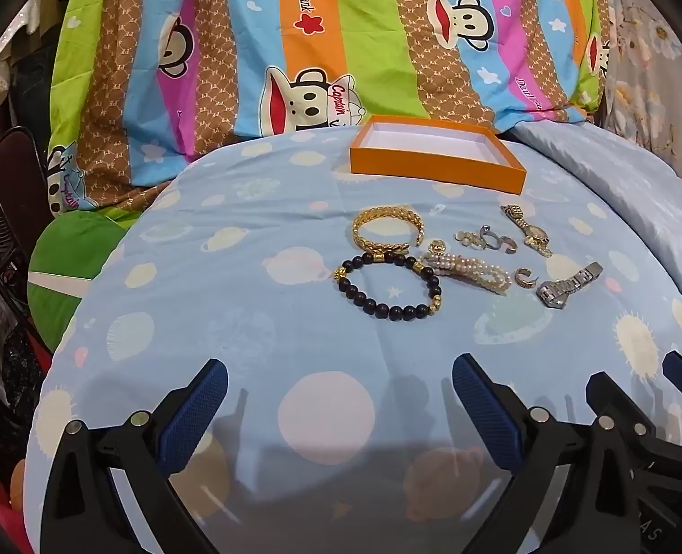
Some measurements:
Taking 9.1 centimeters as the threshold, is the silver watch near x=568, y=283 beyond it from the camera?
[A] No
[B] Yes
B
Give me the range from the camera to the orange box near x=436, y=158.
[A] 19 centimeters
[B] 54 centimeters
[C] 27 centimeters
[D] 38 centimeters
C
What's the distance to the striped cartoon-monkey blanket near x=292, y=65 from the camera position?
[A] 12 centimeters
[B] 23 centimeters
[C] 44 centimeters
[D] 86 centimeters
C
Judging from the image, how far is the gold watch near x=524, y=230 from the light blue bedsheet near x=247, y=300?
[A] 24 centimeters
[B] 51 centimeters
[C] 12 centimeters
A
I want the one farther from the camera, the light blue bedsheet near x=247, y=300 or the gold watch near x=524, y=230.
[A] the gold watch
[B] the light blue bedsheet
A
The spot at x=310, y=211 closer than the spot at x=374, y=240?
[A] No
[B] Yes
A
